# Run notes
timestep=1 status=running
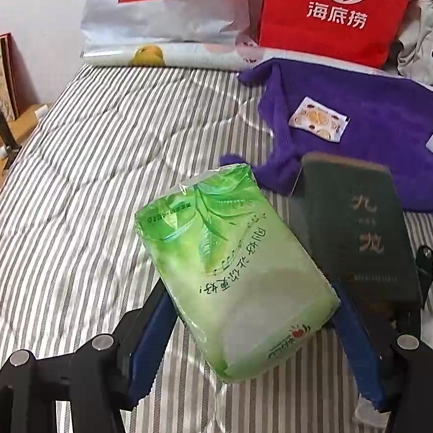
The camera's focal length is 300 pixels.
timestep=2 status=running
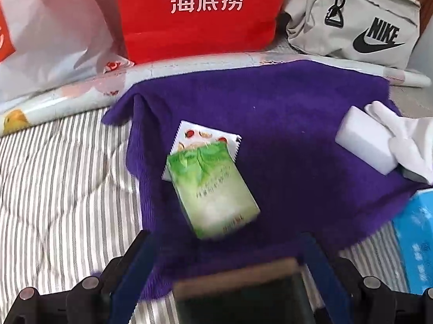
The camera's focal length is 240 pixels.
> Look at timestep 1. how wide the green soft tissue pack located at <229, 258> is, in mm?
about 50 mm
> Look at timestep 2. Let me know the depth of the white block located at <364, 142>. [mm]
about 242 mm
